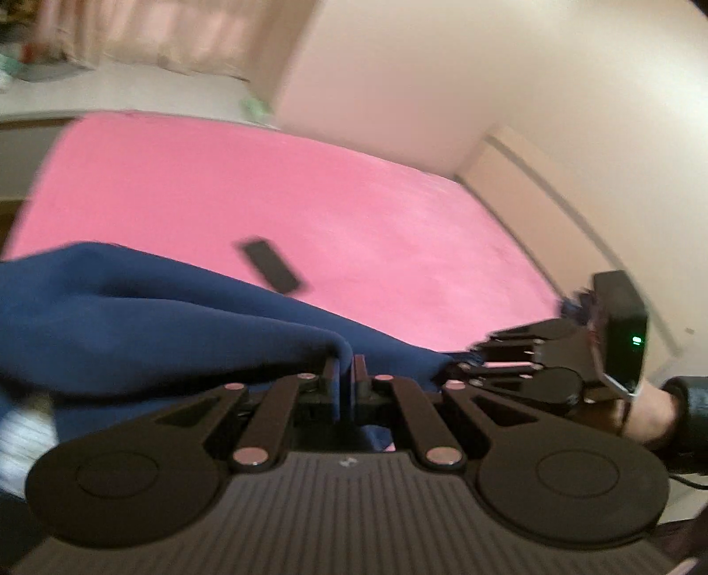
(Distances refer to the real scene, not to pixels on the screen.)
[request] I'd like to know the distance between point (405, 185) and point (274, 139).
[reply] My estimate is 0.62 metres.
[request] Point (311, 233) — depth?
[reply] Its depth is about 0.89 metres.
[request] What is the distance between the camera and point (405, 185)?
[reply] I'd say 1.46 metres.
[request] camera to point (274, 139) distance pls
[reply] It's 1.21 metres away.
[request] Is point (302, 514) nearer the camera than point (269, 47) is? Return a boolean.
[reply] true
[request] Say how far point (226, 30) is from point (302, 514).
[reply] The distance is about 1.98 metres.
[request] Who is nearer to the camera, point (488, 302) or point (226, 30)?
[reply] Point (488, 302) is nearer the lens.
